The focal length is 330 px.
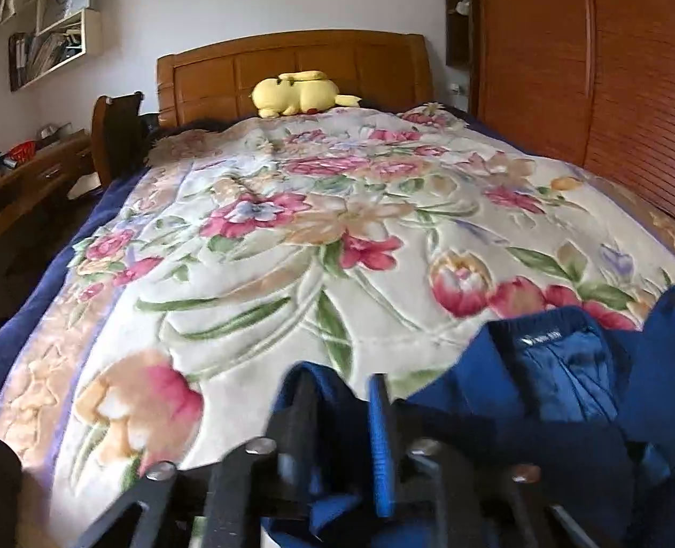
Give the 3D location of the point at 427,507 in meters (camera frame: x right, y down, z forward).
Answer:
(0.021, 0.053, 0.060)

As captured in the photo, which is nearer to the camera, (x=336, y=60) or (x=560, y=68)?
(x=560, y=68)

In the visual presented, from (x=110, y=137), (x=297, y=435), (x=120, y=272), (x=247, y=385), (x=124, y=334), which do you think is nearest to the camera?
(x=297, y=435)

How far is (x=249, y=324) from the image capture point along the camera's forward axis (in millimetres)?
335

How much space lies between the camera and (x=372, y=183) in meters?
0.676

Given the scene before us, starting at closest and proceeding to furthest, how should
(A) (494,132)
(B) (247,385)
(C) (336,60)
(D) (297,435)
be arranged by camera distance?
1. (D) (297,435)
2. (B) (247,385)
3. (A) (494,132)
4. (C) (336,60)

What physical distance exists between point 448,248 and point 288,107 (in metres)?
1.121

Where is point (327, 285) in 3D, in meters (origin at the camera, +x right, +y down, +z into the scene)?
(-0.011, 0.013, 0.387)

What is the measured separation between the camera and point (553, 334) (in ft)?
0.888

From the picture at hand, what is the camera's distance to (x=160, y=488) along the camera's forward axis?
0.058 metres

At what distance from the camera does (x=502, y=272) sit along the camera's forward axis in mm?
389

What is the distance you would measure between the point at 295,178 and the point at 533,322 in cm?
59.7

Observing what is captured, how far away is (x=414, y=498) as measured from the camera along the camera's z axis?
0.203ft

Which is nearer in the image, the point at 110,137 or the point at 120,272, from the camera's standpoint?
the point at 120,272

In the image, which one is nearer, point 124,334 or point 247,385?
point 247,385

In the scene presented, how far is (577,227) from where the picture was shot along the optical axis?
0.495 metres

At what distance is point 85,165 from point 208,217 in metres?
1.226

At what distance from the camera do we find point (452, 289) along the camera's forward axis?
1.193 ft

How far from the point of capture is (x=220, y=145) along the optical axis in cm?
111.8

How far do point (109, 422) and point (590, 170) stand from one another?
1279mm

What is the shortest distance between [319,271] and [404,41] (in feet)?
5.458

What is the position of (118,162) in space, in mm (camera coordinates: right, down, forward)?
(-760, -410, 926)

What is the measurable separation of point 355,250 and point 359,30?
155.6 cm
